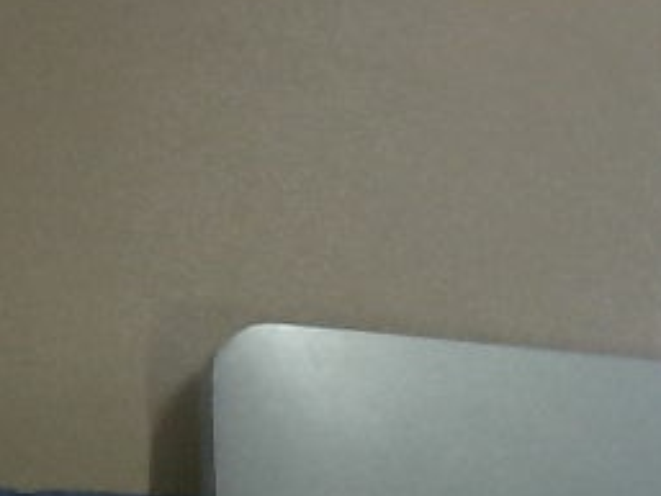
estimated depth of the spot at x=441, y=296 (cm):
22.3
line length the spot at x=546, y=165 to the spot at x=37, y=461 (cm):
12.1
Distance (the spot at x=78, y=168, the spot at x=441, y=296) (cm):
7.0
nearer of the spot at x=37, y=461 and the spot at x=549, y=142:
spot at x=37, y=461
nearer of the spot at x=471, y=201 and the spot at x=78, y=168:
spot at x=78, y=168
